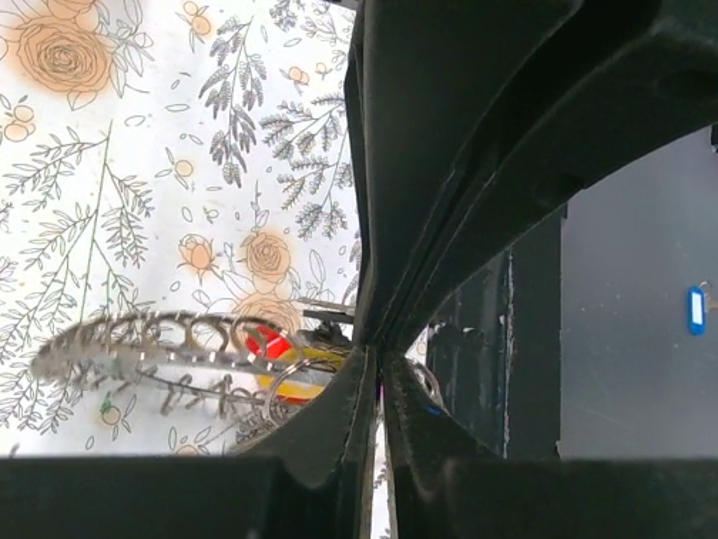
Which is closest to the camera between point (14, 377) and point (334, 419)?
Of point (14, 377) and point (334, 419), the lower depth value goes to point (334, 419).

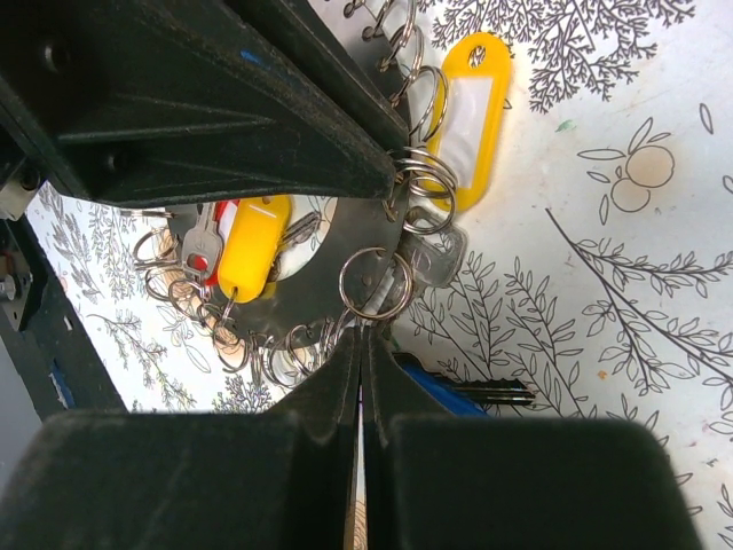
Which is closest to the camera between point (163, 405) and point (282, 18)?
Of point (163, 405) and point (282, 18), the lower depth value goes to point (282, 18).

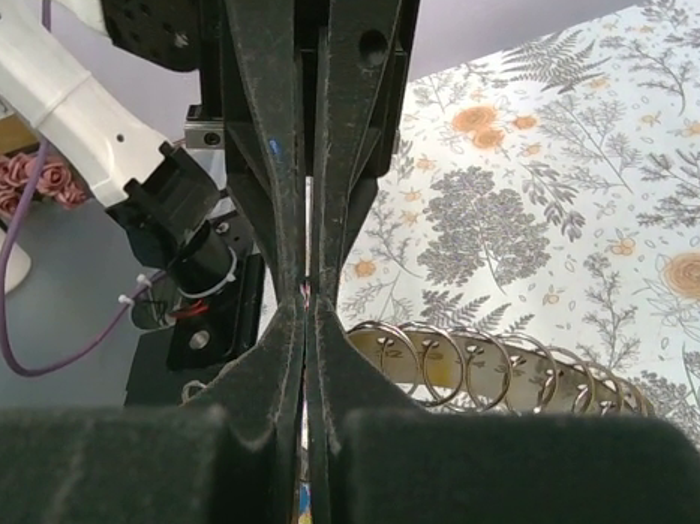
Which is closest to the camera between point (260, 277) and point (233, 39)?
Of point (260, 277) and point (233, 39), the lower depth value goes to point (233, 39).

